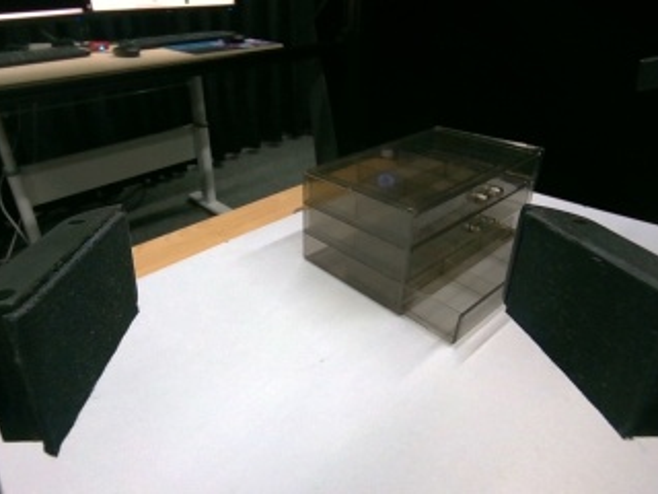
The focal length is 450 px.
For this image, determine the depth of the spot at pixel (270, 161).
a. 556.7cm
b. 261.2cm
b
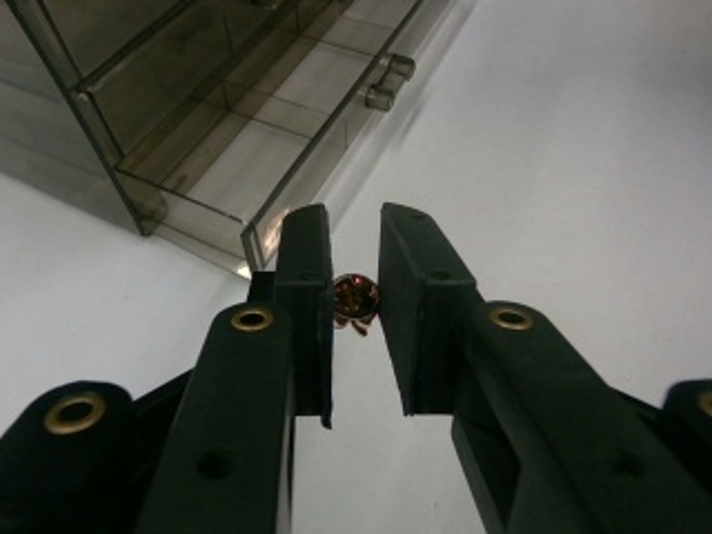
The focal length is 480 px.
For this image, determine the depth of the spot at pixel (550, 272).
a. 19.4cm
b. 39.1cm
a
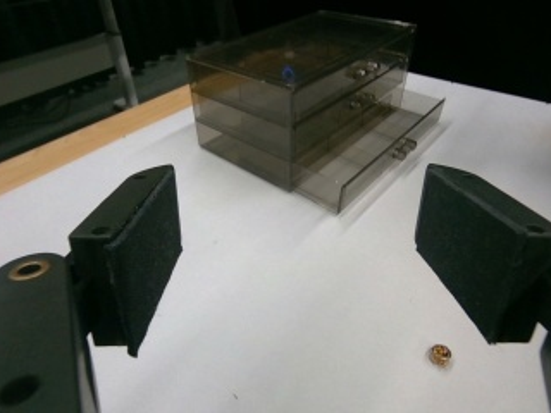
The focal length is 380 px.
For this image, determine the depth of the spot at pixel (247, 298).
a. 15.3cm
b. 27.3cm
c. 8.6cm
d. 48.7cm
b
